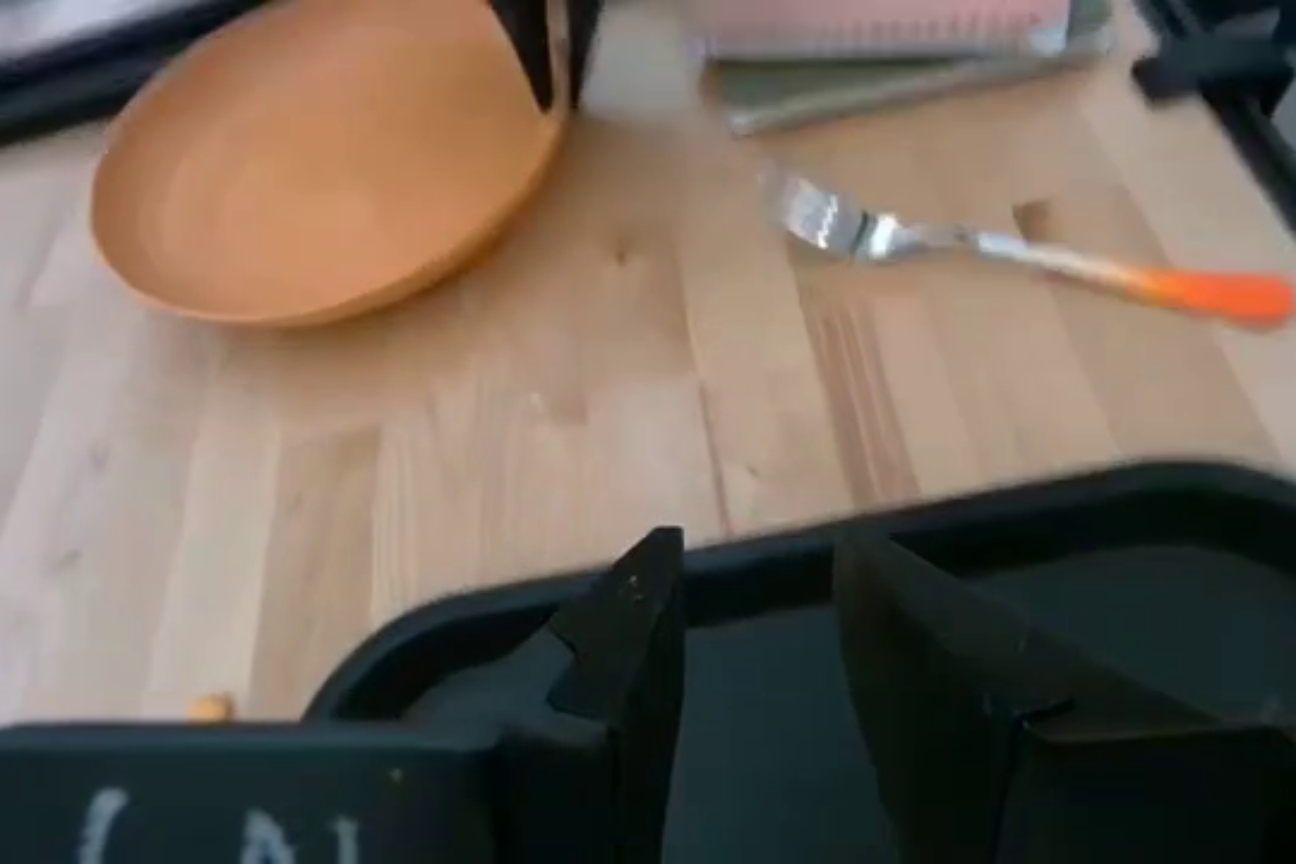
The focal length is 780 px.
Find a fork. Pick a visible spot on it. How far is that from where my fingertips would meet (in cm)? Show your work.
Where the fingertips would meet: at (762, 575), depth ~ 11.0 cm
Fork: at (1251, 298), depth ~ 27.9 cm
Ahead = object depth - fingertip depth = 27.9 - 11.0 = 16.9 cm
Right of the fingertips ~ 19.4 cm
Down from the fingertips ~ -7.0 cm
Distance = sqrt(ahead**2 + right**2 + down**2) = sqrt(16.9**2 + 19.4**2 + (-7.0)**2) = 26.7 cm
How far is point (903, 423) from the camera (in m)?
0.286
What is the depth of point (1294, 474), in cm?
24.9
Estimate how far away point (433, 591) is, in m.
0.293
